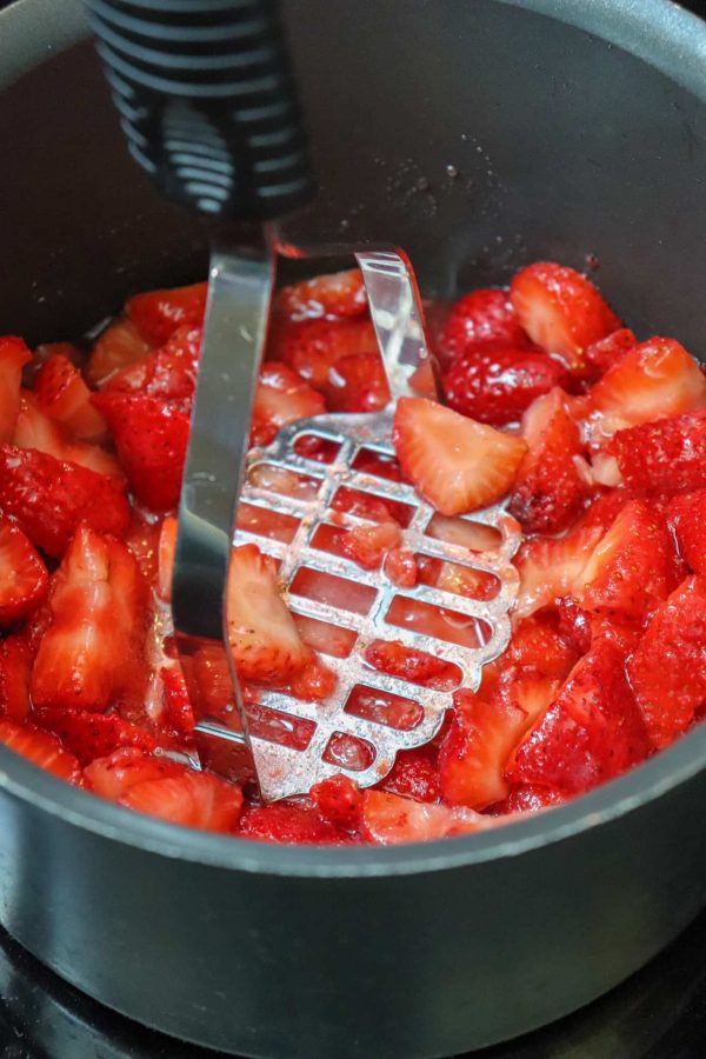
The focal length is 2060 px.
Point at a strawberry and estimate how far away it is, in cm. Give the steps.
Position in the image: (93, 627)
Endpoints: (79, 710), (107, 538)
Apparent size = sqrt((107 - 79)**2 + (710 - 538)**2) = 174 px
Physical size ~ 3.4 cm
Distance = focal length * physical size / apparent size = 2060 * 3.4 / 174 = 40.3 cm
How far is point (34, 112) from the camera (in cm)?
42.4
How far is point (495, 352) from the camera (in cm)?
46.1
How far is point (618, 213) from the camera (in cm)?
45.0
